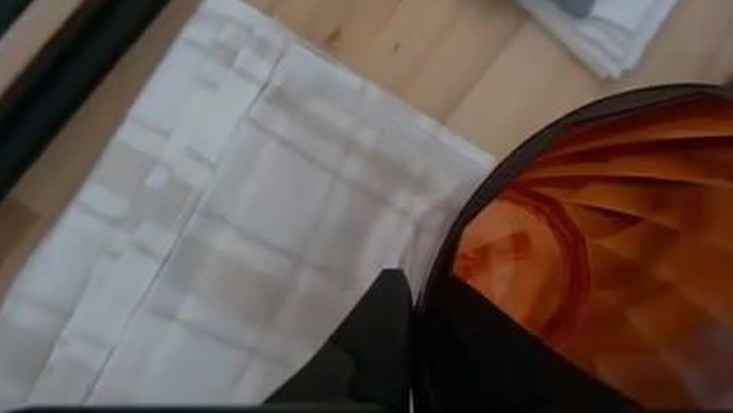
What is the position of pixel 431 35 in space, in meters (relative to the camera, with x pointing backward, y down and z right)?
(-0.269, -0.081, 0.031)

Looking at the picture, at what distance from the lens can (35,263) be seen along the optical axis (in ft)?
0.688

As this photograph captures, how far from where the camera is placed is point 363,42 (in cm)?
26.4

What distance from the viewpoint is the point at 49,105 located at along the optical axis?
0.753ft

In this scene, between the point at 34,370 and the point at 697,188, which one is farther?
the point at 34,370

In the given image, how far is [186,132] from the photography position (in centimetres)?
21.8

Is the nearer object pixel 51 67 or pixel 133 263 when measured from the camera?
pixel 133 263

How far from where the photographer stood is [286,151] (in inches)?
8.85

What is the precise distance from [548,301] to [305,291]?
10.3 centimetres

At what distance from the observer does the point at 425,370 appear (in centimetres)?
9.4

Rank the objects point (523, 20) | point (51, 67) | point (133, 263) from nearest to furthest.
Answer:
point (133, 263) < point (51, 67) < point (523, 20)

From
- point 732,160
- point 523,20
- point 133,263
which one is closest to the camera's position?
point 732,160

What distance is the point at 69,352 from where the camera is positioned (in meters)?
0.208

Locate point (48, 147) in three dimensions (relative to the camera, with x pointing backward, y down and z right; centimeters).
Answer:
(-23.9, -2.5, -13.4)

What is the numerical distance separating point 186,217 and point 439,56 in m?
0.140

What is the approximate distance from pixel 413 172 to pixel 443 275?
6.10 inches

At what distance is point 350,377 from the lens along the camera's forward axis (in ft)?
0.213

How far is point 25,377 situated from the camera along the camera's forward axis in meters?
0.208

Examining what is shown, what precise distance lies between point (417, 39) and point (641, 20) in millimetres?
112

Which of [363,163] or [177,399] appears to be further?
[363,163]

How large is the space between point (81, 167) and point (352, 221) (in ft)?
0.387

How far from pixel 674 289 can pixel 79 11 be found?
0.776ft

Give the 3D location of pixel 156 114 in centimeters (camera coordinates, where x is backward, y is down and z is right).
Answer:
(-22.0, -3.6, -8.2)
